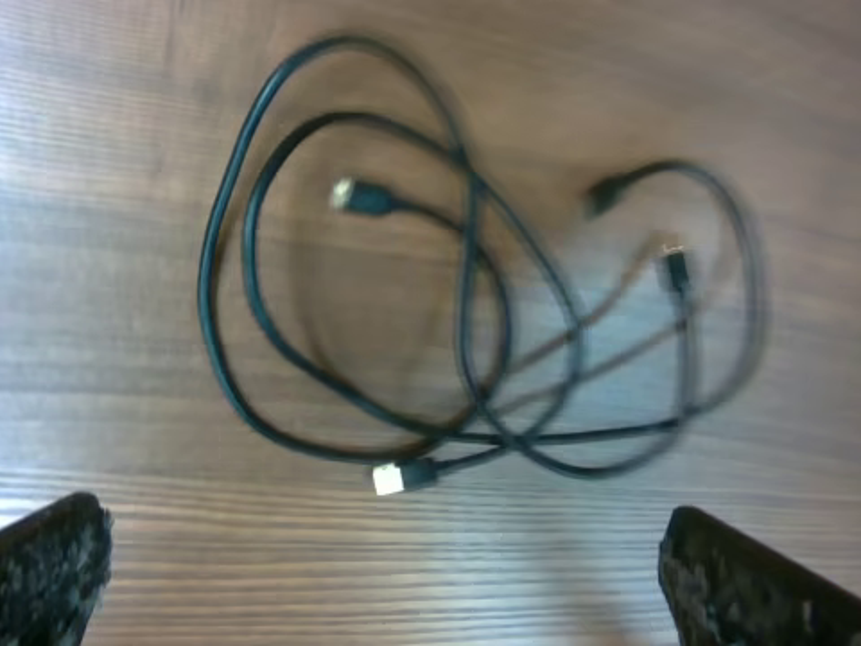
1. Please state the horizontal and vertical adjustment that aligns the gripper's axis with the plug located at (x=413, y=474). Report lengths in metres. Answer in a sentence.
To line the gripper up with the plug located at (x=413, y=474) in its own frame, it should move 0.011 m to the right and 0.129 m down.
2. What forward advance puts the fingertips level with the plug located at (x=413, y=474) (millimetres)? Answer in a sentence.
In the gripper's forward direction, the gap from the tips to the plug located at (x=413, y=474) measures 164 mm.
